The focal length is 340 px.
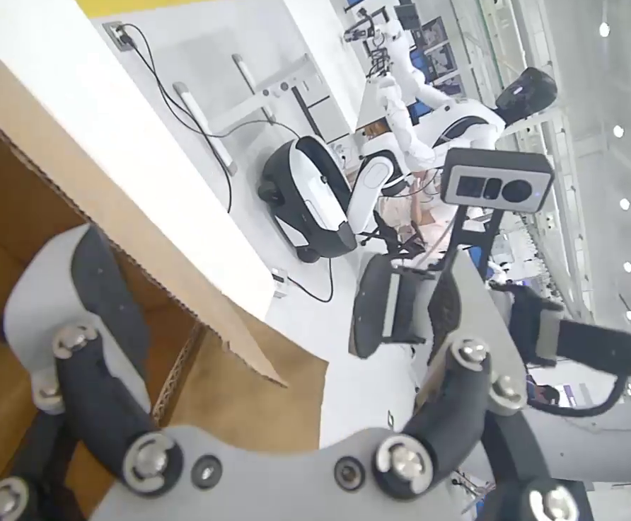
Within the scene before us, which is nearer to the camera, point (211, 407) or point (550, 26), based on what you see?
point (211, 407)

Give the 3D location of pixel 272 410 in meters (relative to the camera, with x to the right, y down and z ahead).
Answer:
(-0.031, 0.111, 0.254)

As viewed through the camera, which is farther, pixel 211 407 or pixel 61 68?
pixel 61 68

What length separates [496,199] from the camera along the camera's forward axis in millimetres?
242

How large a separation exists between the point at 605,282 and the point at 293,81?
7718 millimetres

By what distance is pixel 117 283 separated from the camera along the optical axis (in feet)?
0.315

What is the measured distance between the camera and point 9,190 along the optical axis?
18.3cm

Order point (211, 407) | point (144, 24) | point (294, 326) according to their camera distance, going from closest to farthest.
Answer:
1. point (211, 407)
2. point (144, 24)
3. point (294, 326)

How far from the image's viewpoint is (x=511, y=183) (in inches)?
9.21

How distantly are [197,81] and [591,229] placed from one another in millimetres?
7301

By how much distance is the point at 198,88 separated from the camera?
1618 mm

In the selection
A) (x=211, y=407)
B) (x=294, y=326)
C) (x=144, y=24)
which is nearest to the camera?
(x=211, y=407)

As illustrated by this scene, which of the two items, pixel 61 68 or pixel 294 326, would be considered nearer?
pixel 61 68

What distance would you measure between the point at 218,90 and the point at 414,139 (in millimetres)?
1095

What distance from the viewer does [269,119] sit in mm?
2162

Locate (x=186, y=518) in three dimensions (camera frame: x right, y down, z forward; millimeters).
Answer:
(-20, 40, 51)

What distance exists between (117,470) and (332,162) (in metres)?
2.050

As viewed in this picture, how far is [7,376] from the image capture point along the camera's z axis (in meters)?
0.236

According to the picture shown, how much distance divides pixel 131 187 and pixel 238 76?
195.0 cm

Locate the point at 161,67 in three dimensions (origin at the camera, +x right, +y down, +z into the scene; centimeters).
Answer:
(-70.4, -89.0, 141.2)

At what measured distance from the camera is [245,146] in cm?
186.0

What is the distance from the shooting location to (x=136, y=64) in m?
1.266

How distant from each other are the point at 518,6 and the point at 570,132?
2209 millimetres
